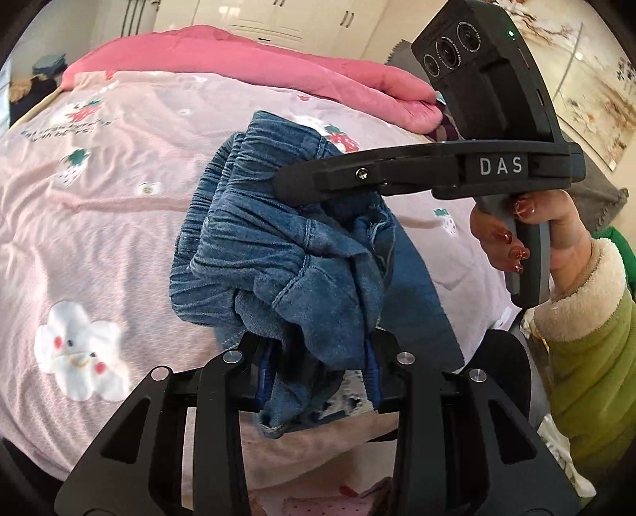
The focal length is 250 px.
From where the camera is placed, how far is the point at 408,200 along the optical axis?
1.331ft

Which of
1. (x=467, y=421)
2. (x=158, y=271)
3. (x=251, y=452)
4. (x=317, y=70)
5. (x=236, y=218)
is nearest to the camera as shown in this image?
(x=467, y=421)

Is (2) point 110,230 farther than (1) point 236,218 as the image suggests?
Yes

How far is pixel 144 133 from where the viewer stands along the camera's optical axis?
0.903 ft

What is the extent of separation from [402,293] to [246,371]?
0.188 metres

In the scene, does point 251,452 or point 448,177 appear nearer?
point 448,177

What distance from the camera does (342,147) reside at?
1.489 ft

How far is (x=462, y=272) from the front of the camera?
320 millimetres

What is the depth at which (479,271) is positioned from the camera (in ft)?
1.108

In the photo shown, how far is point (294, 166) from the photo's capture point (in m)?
0.100

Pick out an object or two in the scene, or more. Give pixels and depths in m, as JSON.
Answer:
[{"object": "folded pink quilt", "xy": [247, 67], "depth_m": 0.538}, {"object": "pink strawberry bedsheet", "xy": [119, 190], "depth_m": 0.205}]

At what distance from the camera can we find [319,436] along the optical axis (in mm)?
142

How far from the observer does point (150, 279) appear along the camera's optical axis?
6.48 inches

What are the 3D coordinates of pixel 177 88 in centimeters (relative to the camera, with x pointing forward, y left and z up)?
(41.2, 32.9, 39.4)

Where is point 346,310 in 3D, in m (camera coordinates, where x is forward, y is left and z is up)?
(0.091, -0.011, -0.021)

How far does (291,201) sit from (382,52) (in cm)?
302.2

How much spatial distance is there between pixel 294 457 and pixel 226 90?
0.669 m

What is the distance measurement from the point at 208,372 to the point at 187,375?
11 millimetres
